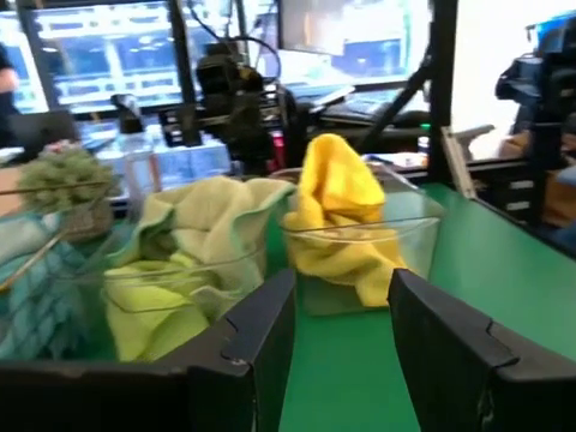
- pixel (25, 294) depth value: 293 mm
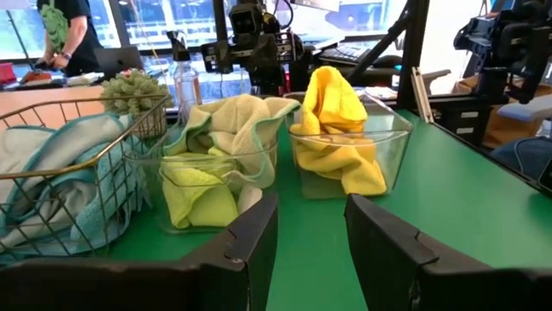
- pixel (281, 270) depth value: 278 mm
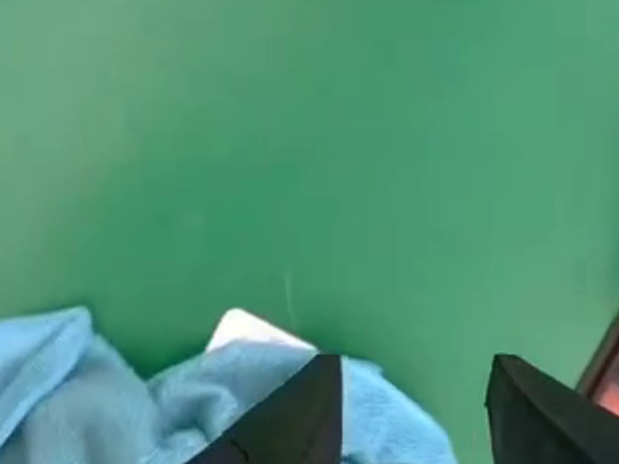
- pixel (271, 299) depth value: 307 mm
